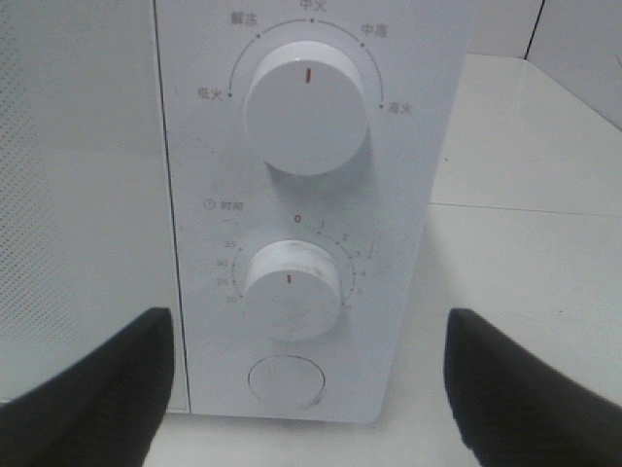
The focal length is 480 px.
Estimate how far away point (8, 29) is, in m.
0.15
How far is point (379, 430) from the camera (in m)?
0.26
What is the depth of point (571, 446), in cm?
7.0
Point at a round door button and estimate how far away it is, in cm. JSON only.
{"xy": [284, 382], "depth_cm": 22.9}
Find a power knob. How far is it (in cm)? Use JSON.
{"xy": [306, 108], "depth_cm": 13.9}
